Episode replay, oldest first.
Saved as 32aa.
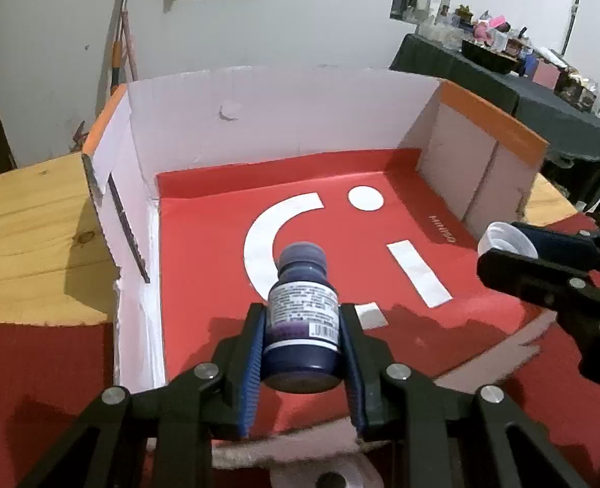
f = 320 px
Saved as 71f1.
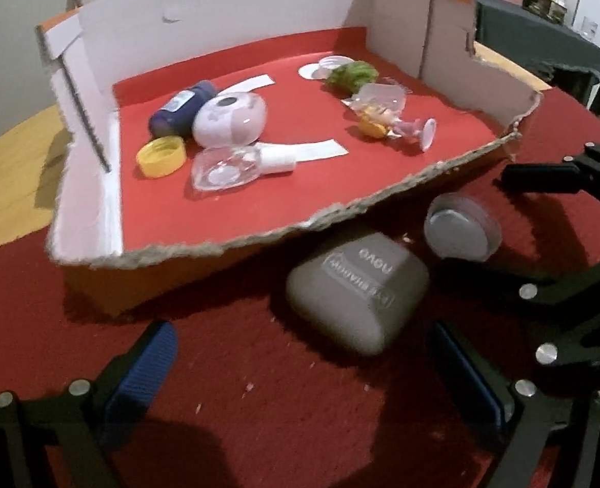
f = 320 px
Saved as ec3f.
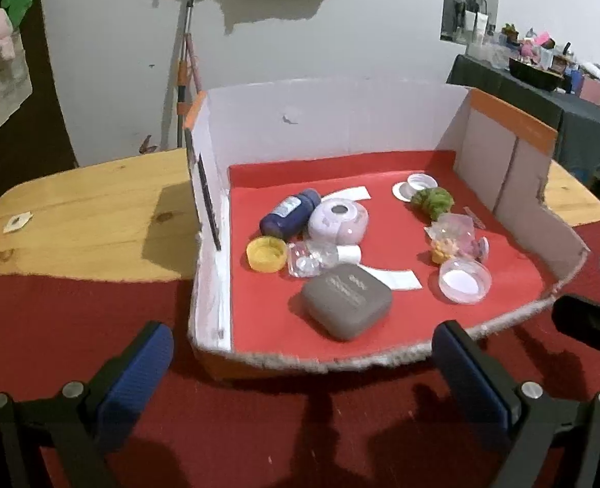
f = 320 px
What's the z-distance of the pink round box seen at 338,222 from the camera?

237 mm

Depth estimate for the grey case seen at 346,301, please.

184 mm

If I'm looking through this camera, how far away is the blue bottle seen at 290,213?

245 mm

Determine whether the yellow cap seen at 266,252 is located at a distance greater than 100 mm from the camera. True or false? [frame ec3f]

true

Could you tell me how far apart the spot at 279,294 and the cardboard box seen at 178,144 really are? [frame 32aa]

172 mm

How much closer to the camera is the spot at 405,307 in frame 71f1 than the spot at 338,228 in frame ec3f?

123 mm

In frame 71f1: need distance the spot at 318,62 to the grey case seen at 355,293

247 mm

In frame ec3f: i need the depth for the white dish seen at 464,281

207 mm

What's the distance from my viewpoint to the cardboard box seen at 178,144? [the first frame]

224 mm

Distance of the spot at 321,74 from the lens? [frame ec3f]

1158 mm

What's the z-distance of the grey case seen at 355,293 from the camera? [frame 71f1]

111 mm

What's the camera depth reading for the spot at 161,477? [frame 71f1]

86 mm

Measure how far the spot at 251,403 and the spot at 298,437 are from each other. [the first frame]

70 mm

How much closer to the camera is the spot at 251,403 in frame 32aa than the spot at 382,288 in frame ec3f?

116 mm

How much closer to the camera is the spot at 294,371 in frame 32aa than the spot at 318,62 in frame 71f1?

177 mm

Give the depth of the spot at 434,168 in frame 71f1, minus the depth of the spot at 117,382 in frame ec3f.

39 mm

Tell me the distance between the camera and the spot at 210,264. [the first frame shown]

215 mm

